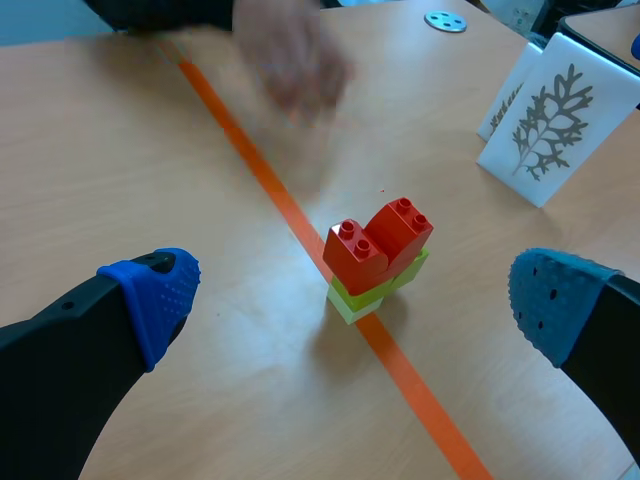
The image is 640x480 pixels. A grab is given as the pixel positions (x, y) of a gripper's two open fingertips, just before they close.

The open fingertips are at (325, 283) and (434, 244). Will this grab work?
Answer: Yes

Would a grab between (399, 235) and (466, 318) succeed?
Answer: No

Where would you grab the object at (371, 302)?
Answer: [[356, 211], [416, 288]]

